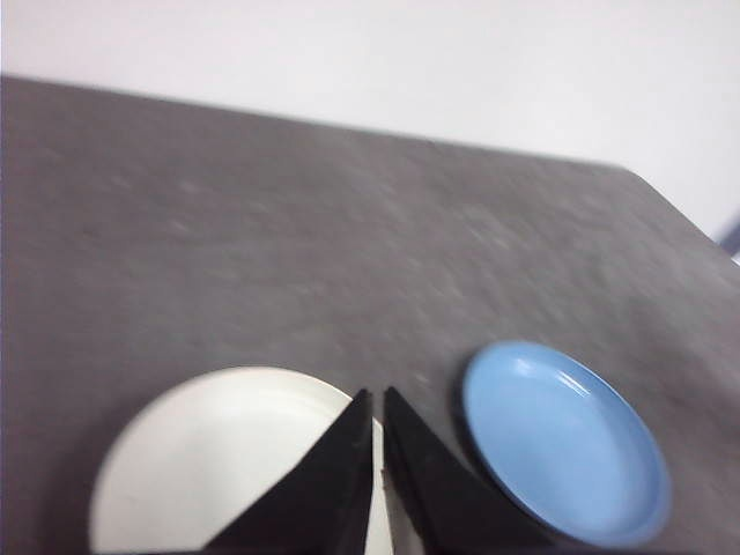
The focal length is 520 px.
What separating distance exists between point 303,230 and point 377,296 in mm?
118

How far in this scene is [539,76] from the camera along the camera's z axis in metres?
0.895

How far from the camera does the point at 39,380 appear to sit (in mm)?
365

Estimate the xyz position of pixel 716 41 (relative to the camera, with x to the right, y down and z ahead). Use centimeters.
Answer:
(63.3, -44.5, 98.4)

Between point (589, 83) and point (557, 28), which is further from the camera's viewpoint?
point (589, 83)

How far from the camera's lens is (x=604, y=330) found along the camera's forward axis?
66.6cm

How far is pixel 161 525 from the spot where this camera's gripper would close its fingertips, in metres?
0.275

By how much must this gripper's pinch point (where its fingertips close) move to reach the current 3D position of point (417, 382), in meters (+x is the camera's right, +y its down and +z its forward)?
(0.035, 0.067, 0.363)

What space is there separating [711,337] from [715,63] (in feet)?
1.979

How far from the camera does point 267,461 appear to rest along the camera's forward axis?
38.2cm

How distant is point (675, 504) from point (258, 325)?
0.423 metres

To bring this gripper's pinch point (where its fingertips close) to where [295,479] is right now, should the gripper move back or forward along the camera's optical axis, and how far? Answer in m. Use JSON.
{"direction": "back", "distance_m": 0.040}

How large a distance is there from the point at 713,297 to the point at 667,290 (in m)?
0.104

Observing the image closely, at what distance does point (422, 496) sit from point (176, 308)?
415 millimetres

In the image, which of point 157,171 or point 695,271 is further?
point 695,271

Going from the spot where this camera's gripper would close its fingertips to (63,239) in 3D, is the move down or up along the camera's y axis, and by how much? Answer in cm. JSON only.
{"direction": "up", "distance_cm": 6.3}

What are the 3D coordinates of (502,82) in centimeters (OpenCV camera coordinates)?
(20.6, -32.5, 87.7)

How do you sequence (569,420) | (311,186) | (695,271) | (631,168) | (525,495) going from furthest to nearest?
(631,168)
(695,271)
(311,186)
(569,420)
(525,495)

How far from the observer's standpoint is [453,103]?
0.872 m

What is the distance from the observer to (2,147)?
0.520 meters

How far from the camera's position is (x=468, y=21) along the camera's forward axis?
779 millimetres

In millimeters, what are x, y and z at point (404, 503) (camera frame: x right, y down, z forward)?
(4, 39, 91)

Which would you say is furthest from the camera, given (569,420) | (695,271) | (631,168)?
(631,168)

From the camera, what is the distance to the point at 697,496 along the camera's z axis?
513 mm

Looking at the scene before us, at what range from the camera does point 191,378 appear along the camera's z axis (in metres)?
0.410

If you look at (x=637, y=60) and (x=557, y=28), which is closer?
(x=557, y=28)

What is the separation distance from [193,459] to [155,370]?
0.080 metres
